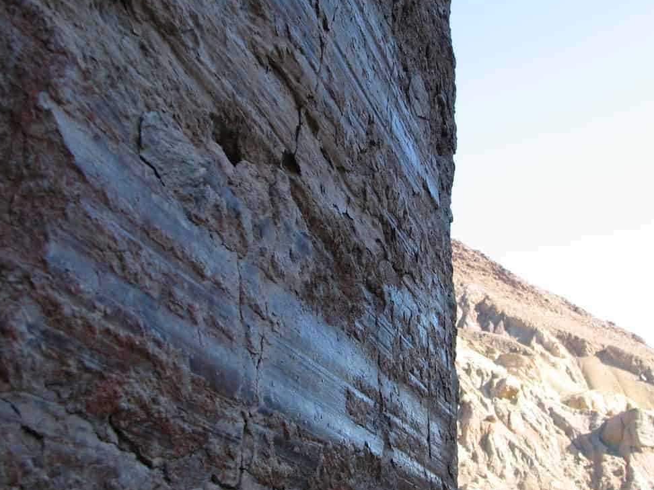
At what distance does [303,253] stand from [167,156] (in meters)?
0.83

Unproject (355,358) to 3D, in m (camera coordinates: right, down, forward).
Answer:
(0.12, 0.46, 3.04)

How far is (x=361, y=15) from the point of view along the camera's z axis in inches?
144

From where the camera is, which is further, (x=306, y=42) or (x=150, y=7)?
(x=306, y=42)

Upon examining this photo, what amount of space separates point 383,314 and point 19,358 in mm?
2142

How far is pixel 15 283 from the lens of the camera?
1.52 meters

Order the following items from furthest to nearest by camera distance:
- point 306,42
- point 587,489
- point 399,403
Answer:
1. point 587,489
2. point 399,403
3. point 306,42

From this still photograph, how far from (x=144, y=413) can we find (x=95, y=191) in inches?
20.9

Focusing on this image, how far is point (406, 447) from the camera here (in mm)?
3517

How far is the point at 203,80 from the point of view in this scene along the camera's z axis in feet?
7.39

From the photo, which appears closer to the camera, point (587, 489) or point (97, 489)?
point (97, 489)

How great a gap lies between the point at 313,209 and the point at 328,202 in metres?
0.15

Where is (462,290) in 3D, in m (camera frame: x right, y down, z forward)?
(9.04, 3.01, 50.04)

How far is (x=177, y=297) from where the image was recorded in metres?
1.98

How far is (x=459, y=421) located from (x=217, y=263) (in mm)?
23570

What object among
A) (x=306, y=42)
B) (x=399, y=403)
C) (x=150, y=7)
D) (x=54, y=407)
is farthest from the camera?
(x=399, y=403)

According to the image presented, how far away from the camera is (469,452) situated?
23646 mm

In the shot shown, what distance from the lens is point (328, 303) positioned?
2876 millimetres

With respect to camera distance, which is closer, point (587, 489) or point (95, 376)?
point (95, 376)

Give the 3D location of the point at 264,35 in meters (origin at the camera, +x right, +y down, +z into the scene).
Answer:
(-0.21, -0.71, 2.61)

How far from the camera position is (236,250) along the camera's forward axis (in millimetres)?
2280

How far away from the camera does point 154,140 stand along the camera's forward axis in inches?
78.1

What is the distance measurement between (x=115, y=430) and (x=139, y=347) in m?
0.20
